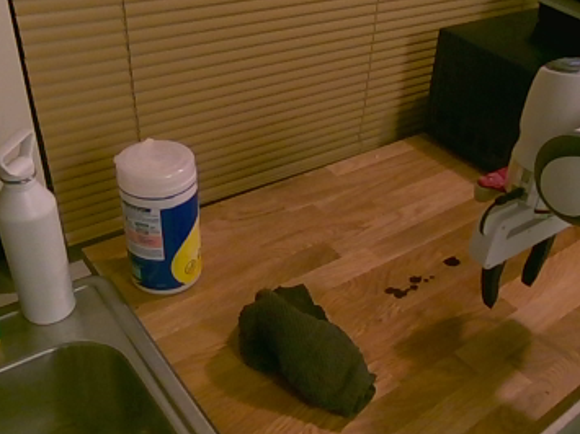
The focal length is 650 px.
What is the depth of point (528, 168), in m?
0.780
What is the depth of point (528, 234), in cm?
83.6
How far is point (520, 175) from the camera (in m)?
0.792
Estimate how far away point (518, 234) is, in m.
0.820
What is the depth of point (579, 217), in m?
0.657
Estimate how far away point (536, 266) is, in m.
0.926
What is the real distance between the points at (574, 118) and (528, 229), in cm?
16.6
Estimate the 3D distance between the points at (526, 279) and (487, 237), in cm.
19.6
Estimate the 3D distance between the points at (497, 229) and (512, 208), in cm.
3.8
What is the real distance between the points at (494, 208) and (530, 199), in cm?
5.1
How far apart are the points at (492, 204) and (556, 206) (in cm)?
11.9
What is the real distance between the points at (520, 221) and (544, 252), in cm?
13.1
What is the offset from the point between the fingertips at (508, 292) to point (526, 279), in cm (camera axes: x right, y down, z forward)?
3.1, -1.6, 2.0
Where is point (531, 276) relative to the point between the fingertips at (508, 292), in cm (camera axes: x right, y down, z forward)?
3.6, -2.2, 1.0
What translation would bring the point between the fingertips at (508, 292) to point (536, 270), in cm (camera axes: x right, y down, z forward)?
3.9, -3.3, -0.1
